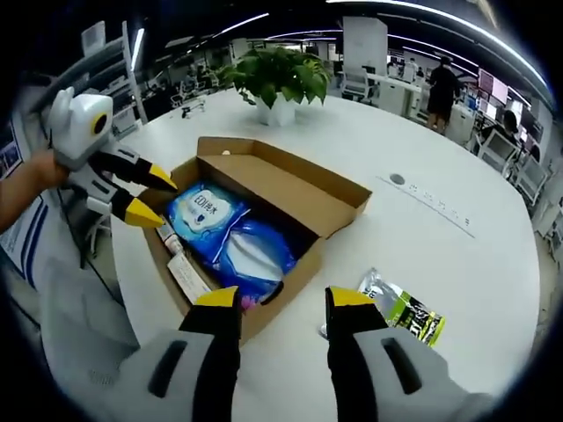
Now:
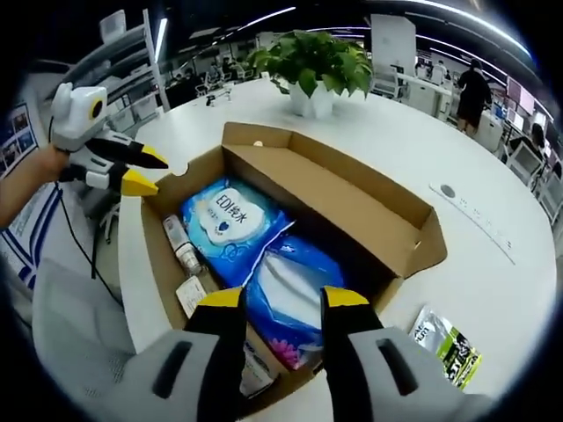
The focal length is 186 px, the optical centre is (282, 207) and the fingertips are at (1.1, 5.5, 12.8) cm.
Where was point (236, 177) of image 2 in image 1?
[209, 180]
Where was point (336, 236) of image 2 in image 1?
[280, 216]
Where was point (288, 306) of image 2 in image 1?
[247, 267]
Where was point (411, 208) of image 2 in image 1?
[350, 193]
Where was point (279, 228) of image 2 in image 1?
[240, 214]
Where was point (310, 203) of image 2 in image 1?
[262, 195]
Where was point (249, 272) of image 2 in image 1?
[220, 247]
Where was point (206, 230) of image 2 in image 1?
[187, 223]
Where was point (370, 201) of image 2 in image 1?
[315, 191]
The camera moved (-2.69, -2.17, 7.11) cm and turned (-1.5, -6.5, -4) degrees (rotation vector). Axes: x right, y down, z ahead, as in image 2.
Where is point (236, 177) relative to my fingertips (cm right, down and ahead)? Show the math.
Match in image 1: (209, 180)
Lens distortion: small
With the camera's turn undone = (209, 180) rotated by (1.5, 6.5, 4) degrees = (234, 172)
Shift in y = 172 − 177 = -5 px, too small to triangulate
Depth ≈ 28.0 cm
Right of the camera ≈ -7.1 cm
Down from the camera ≈ -4.8 cm
Offset = (right, down, depth) − fingertips = (-7.1, -4.8, 28.0) − (1.1, 5.5, 12.8) = (-8.2, -10.3, 15.2) cm
Between the fingers? no
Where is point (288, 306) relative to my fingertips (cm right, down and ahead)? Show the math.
Match in image 1: (247, 267)
Lens distortion: too large to triangulate
Depth ≈ 14.6 cm
Right of the camera ≈ 0.5 cm
Down from the camera ≈ 8.6 cm
Offset = (right, down, depth) − fingertips = (0.5, 8.6, 14.6) − (1.1, 5.5, 12.8) = (-0.6, 3.1, 1.8) cm
Between the fingers? no
